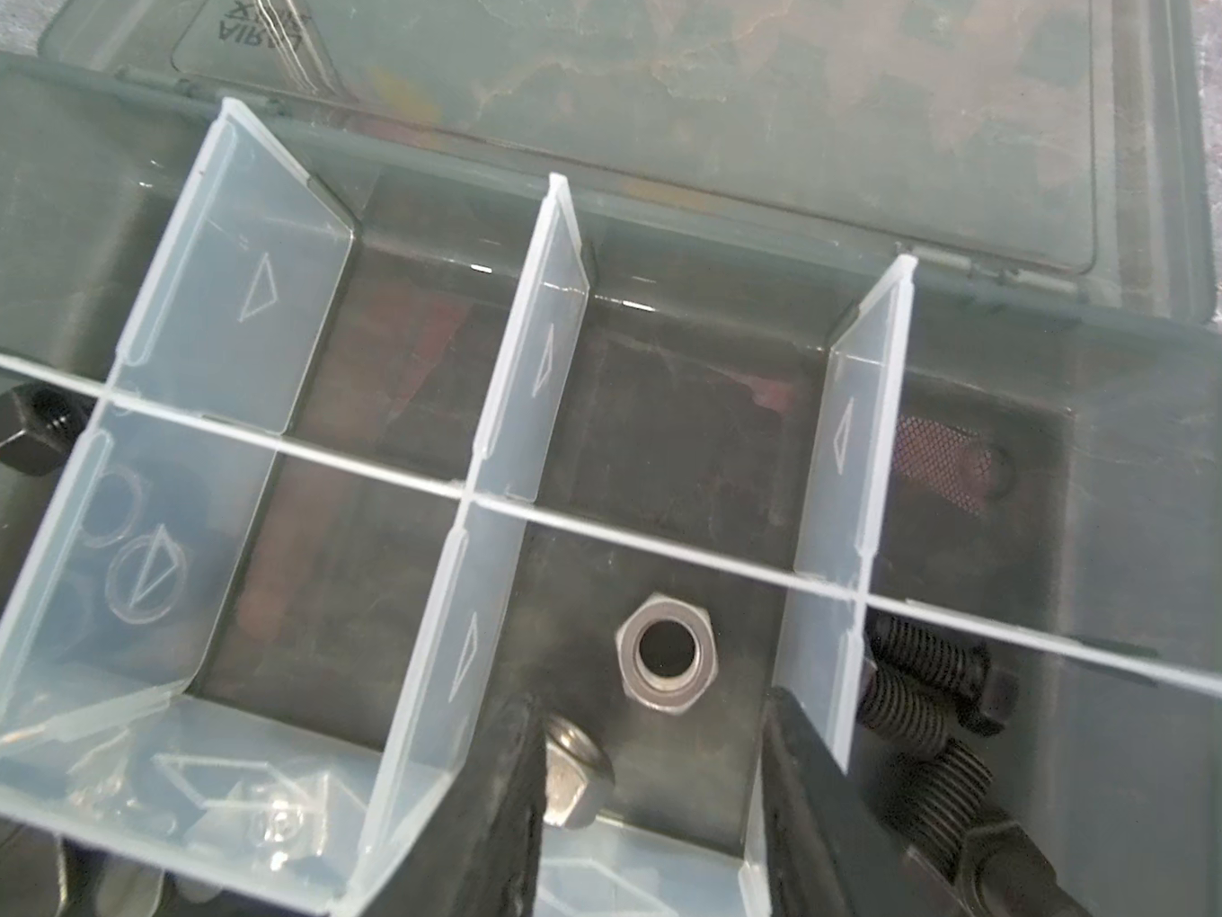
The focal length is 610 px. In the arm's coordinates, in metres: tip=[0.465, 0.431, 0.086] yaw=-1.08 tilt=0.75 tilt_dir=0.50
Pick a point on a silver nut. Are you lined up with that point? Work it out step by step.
Silver nut: at (664, 641)
Where the gripper would land if it went straight down: (648, 682)
Gap right in the picture ~ 0.004 m
Gap up in the picture ~ 0.008 m
Picture right, in the arm's axes = (cos(yaw), sin(yaw)) = (cos(-1.08), sin(-1.08)) = (0.471, -0.882)
Picture up, in the arm's axes = (-sin(yaw), cos(yaw)) = (0.882, 0.471)
Move = gap right * picture right + gap up * picture up = 0.004 * (0.471, -0.882) + 0.008 * (0.882, 0.471) = (0.009, 0.000) m
Goal = tip + move = (0.465, 0.431) + (0.009, 0.000) = (0.474, 0.431) m
Distance to move = sqrt(0.009**2 + 0.000**2) = 0.009 m
Lined up (within 0.02 m)? 0.009 < 0.02, so yes
